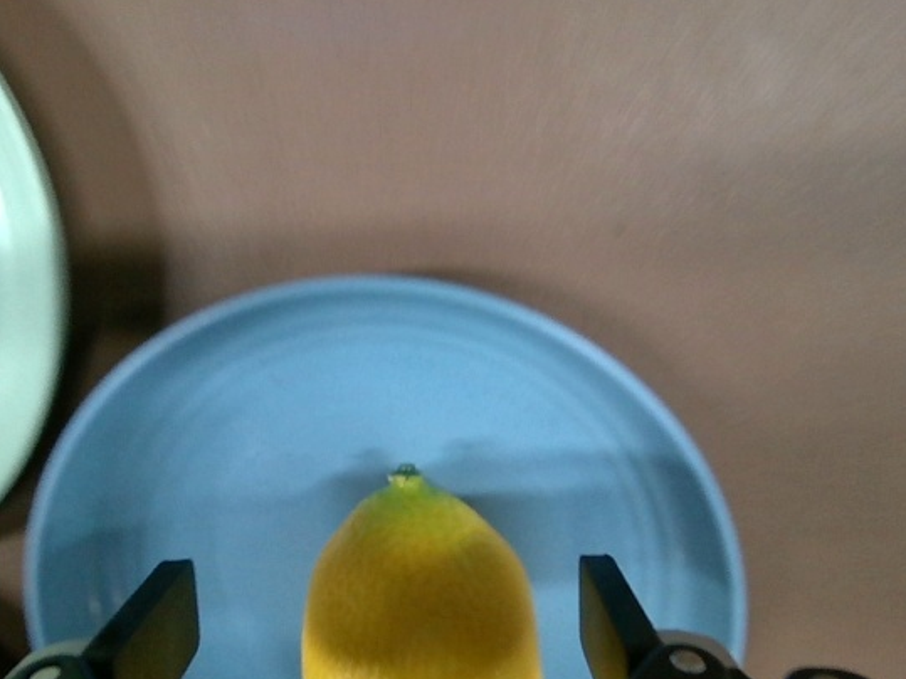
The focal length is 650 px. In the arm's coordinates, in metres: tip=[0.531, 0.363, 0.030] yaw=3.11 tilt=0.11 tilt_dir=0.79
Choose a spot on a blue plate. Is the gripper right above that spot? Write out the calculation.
Blue plate: pixel (232, 442)
Where the gripper would land: (389, 565)
Offset right in the image: about -0.049 m
Offset up in the image: about 0.021 m
Image right, in the arm's axes = (cos(yaw), sin(yaw)) = (cos(3.11), sin(3.11)) = (-1.000, 0.032)
Image up, in the arm's axes = (-sin(yaw), cos(yaw)) = (-0.032, -1.000)
Move = offset right * image right + offset up * image up = -0.049 * (-1.000, 0.032) + 0.021 * (-0.032, -1.000) = (0.048, -0.023) m
Goal = tip + move = (0.531, 0.363) + (0.048, -0.023) = (0.579, 0.340) m
Length of the move = sqrt(0.048^2 + (-0.023)^2) = 0.053 m
Lined up (within 0.02 m)? 0.053 >= 0.02, so no
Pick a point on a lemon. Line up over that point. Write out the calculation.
Lemon: pixel (419, 629)
Where the gripper would land: (389, 565)
Offset right in the image: about 0.010 m
Offset up in the image: about -0.001 m
Image right, in the arm's axes = (cos(yaw), sin(yaw)) = (cos(3.11), sin(3.11)) = (-1.000, 0.032)
Image up, in the arm's axes = (-sin(yaw), cos(yaw)) = (-0.032, -1.000)
Move = offset right * image right + offset up * image up = 0.010 * (-1.000, 0.032) + (-0.001) * (-0.032, -1.000) = (-0.010, 0.001) m
Goal = tip + move = (0.531, 0.363) + (-0.010, 0.001) = (0.521, 0.364) m
Length of the move = sqrt((-0.010)^2 + 0.001^2) = 0.010 m
Lined up before the move (within 0.02 m)? 0.010 < 0.02, so yes
